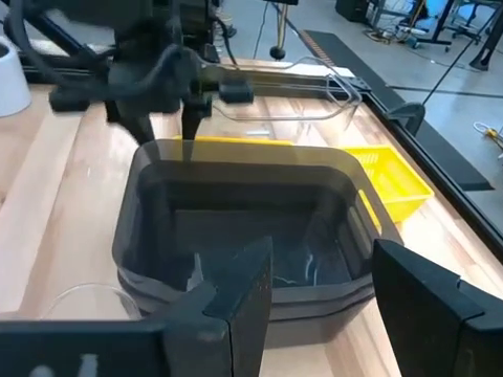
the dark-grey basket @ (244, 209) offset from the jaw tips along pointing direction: 22.7 centimetres
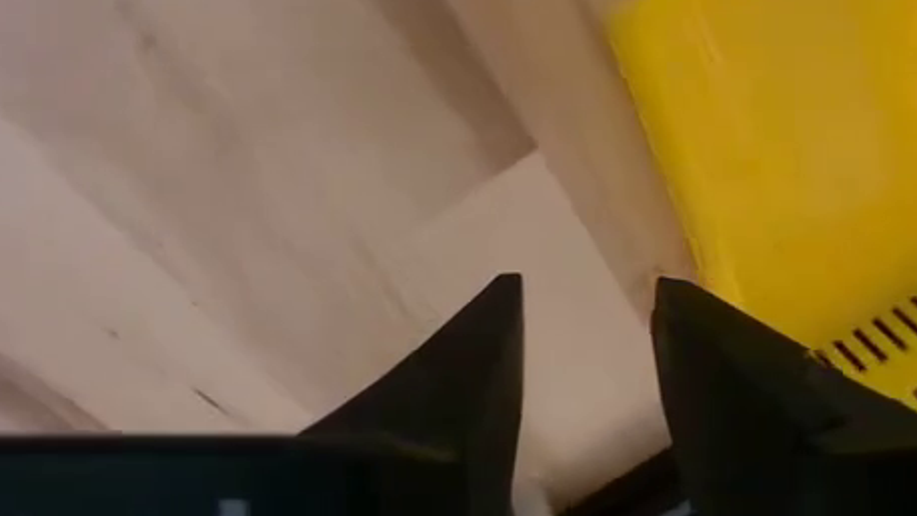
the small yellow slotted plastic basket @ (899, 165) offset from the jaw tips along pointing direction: 8.4 centimetres
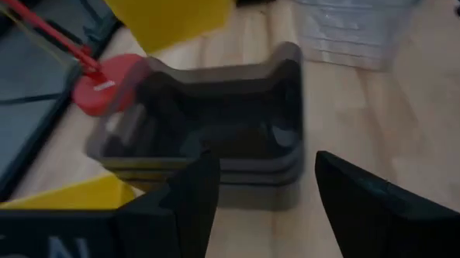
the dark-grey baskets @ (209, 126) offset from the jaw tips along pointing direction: 24.0 centimetres
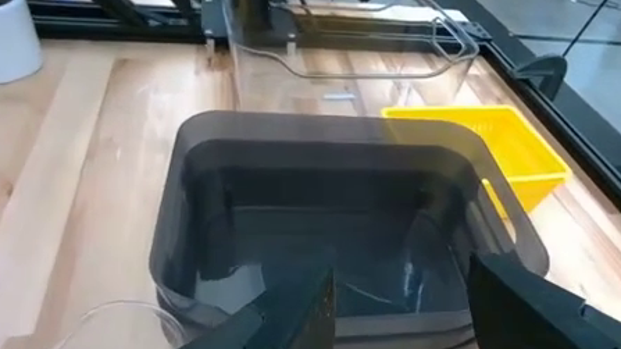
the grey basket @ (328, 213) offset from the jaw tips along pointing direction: 22.7 centimetres
